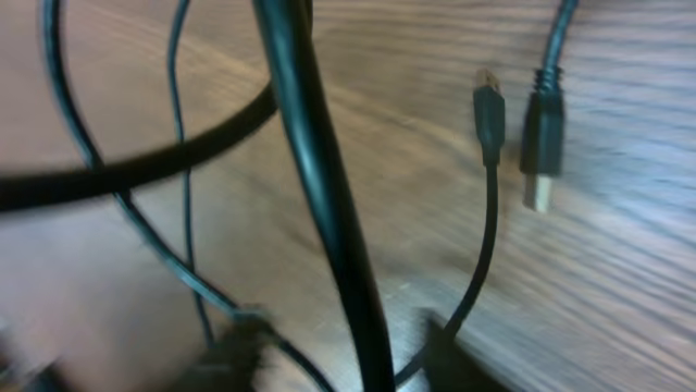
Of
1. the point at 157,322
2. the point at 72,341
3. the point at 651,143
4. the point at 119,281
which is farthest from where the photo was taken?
the point at 72,341

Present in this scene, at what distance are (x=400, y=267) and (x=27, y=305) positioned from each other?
1.536 ft

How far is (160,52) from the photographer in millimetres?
293

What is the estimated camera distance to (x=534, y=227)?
0.524ft

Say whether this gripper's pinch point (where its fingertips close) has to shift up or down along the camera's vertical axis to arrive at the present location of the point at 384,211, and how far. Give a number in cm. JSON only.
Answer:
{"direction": "up", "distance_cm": 2.5}

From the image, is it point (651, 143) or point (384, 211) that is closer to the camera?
point (651, 143)

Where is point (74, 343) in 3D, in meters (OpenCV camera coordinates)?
(-0.278, 0.154, 0.359)

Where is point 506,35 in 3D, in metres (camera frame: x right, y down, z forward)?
(0.076, -0.075, 0.166)

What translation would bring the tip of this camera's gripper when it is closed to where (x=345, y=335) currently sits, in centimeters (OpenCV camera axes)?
(0.0, 4.8, 11.2)

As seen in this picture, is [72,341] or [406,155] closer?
[406,155]

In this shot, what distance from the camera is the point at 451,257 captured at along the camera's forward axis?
178mm

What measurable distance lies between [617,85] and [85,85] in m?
0.432

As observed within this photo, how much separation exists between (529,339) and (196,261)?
0.226m

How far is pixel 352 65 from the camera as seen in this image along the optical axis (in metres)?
0.205

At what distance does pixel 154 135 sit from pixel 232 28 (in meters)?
0.114

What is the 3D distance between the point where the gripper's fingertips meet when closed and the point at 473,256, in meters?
0.100

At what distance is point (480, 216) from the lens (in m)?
0.171

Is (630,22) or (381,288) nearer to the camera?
(630,22)

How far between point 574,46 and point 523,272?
10.3cm

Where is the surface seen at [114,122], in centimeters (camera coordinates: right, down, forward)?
(-21.3, -6.6, 32.5)

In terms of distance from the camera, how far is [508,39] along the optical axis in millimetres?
165

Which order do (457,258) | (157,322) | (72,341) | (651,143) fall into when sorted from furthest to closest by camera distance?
(72,341) → (157,322) → (457,258) → (651,143)

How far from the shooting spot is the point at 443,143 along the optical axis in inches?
7.09

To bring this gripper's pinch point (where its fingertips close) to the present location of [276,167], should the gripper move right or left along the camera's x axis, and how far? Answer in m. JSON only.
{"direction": "left", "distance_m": 0.044}

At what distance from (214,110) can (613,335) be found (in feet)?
0.875

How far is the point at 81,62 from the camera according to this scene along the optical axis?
1.168 ft

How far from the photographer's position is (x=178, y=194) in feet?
0.915
